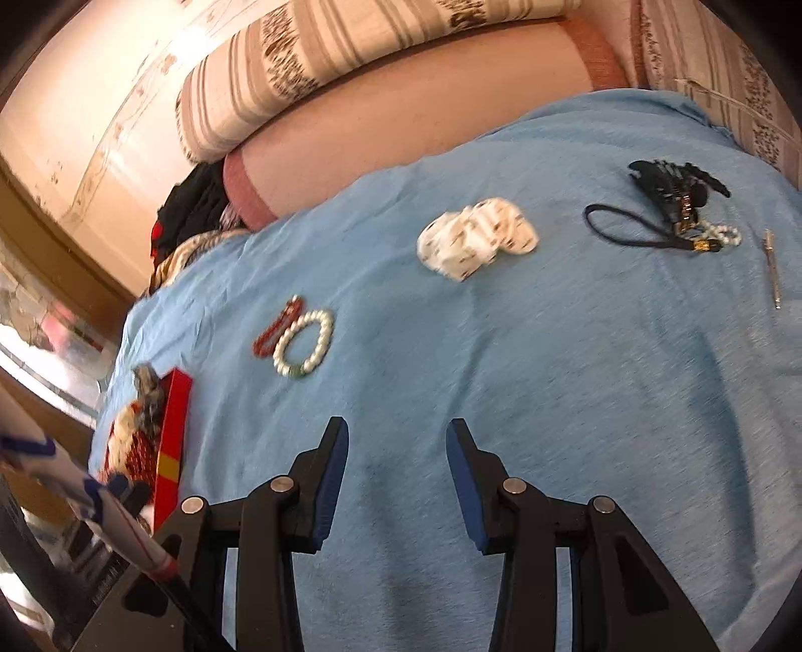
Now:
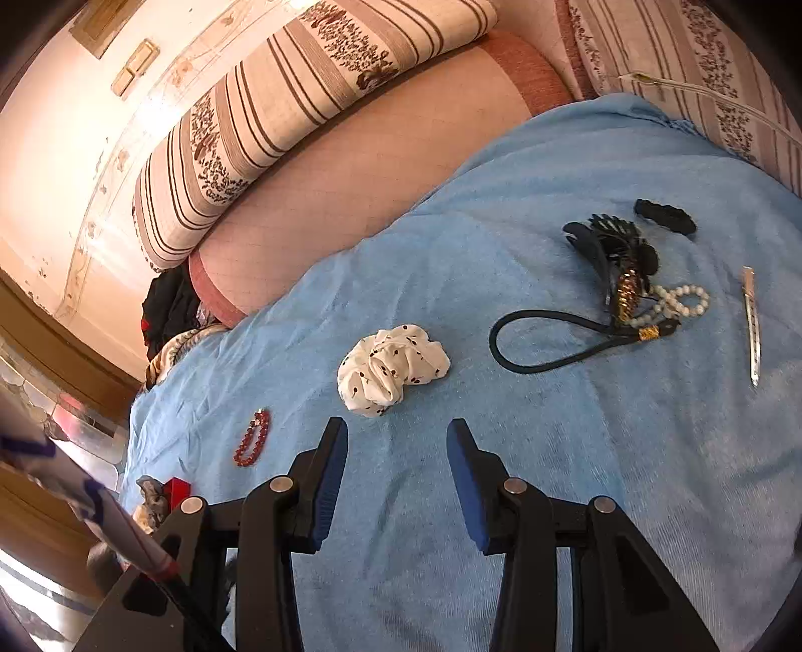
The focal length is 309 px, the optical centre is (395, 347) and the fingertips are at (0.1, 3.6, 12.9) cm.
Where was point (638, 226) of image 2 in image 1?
[691, 172]
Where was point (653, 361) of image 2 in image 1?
[706, 267]
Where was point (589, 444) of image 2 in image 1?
[669, 310]
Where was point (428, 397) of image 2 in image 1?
[514, 267]
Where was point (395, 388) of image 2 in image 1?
[494, 244]
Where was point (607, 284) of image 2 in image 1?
[663, 212]
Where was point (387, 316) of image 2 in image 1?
[462, 207]
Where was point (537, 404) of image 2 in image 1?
[618, 281]
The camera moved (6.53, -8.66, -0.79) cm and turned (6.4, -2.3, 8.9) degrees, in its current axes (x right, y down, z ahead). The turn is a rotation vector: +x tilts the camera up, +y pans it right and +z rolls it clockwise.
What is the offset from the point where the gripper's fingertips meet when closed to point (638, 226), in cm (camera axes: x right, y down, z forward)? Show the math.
In image 1: (691, 172)
Lens distortion: too large to triangulate
Estimated depth ≈ 16.8 cm
Right of the camera ≈ 18.6 cm
Down from the camera ≈ -9.3 cm
From the fingertips = (right, down, depth) − fingertips = (18.6, -9.3, 16.8) − (0.1, 3.6, 12.9) = (18.5, -12.9, 3.9) cm
Between the fingers? no
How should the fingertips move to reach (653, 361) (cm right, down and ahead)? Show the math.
In image 1: (706, 267)
Lens distortion: too large to triangulate
Estimated depth ≈ 13.3 cm
Right of the camera ≈ 15.0 cm
Down from the camera ≈ 0.8 cm
From the fingertips = (right, down, depth) − fingertips = (15.0, 0.8, 13.3) − (0.1, 3.6, 12.9) = (14.9, -2.8, 0.4) cm
Between the fingers? no
